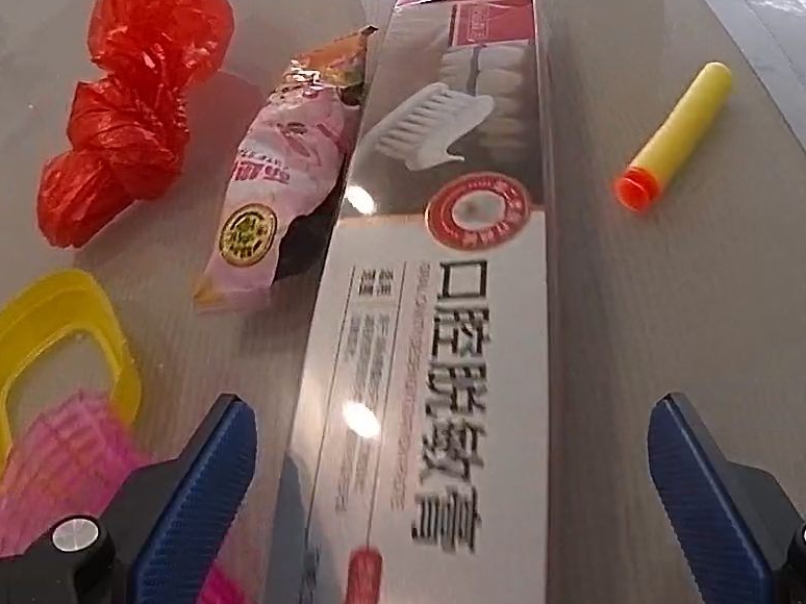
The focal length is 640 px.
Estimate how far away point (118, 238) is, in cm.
22.6
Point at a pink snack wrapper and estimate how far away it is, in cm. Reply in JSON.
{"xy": [282, 181], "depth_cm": 18.9}
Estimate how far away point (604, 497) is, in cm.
14.1
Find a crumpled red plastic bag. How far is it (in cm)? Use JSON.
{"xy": [136, 67], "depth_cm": 20.9}
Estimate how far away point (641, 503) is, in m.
0.14
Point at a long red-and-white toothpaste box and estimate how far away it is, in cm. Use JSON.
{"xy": [438, 223], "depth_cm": 15.2}
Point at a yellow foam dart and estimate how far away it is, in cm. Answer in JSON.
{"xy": [678, 134], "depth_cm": 19.2}
